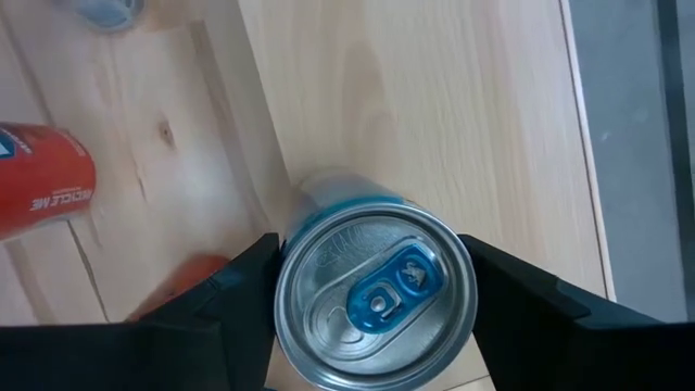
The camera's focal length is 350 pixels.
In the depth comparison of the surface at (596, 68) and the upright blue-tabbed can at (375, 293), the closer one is the upright blue-tabbed can at (375, 293).
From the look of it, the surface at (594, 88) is 119.4 centimetres from the camera.
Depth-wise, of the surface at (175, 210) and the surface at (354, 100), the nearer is the surface at (354, 100).
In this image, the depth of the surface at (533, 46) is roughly 22.6 centimetres.
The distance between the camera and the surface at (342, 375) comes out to 9.2 centimetres.
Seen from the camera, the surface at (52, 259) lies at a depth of 24.8 centimetres.
